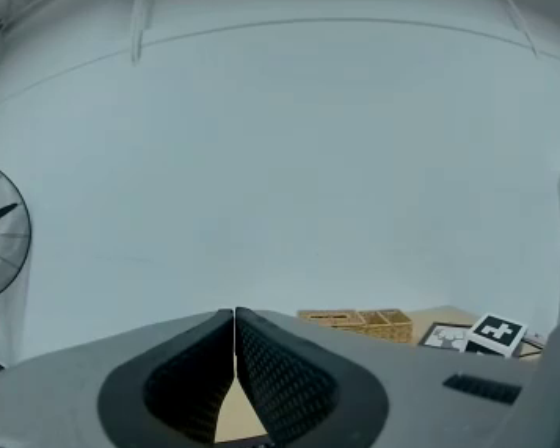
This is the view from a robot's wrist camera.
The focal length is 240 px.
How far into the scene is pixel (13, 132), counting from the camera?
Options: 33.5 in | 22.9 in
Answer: 33.5 in
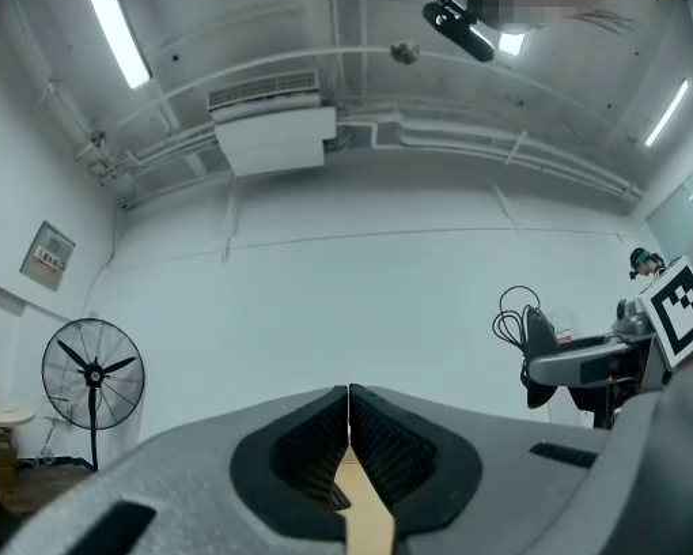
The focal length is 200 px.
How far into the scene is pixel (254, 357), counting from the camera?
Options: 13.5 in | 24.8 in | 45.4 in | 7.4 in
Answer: 45.4 in
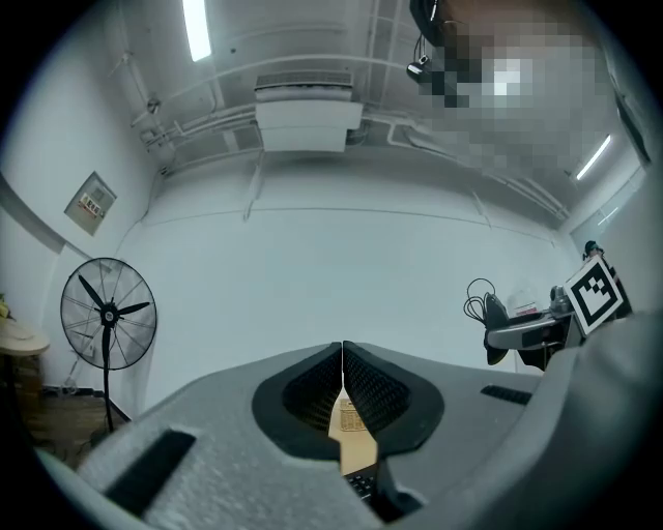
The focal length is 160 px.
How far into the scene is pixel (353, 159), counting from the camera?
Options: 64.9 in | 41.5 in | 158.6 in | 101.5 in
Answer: 64.9 in
